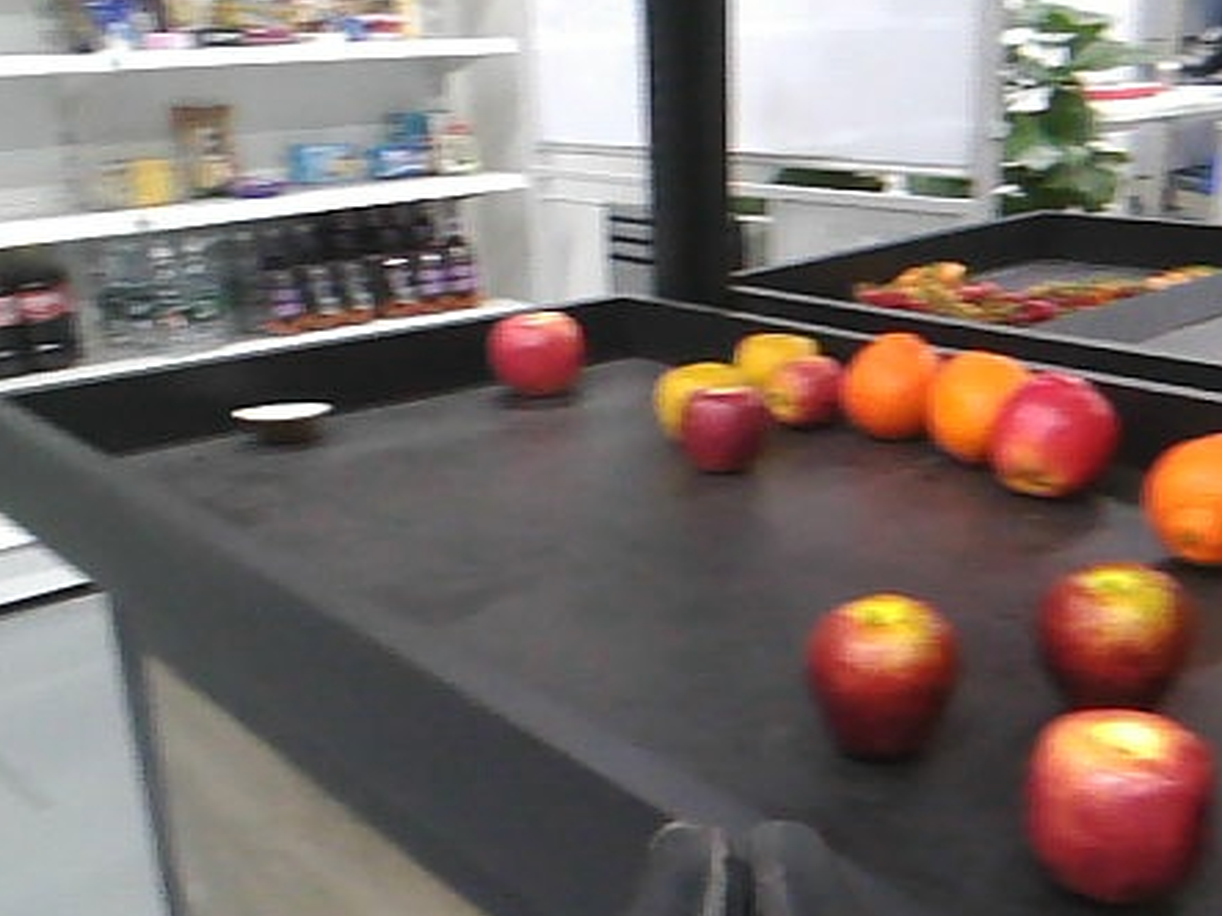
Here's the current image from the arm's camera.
* **the red apple located at (1057, 429)_width:** 9.2 cm
